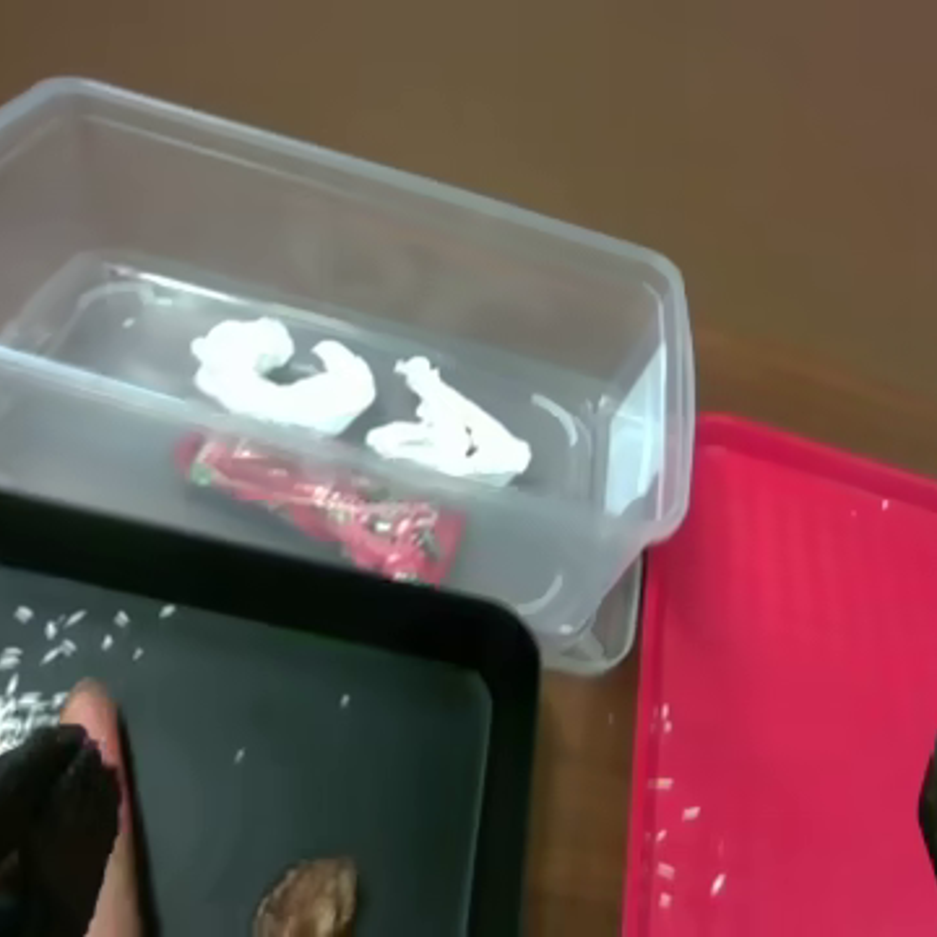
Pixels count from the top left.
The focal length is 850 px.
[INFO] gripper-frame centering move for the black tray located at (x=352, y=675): 2.7 inches to the left; 6.1 inches down
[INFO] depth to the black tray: 13.7 inches
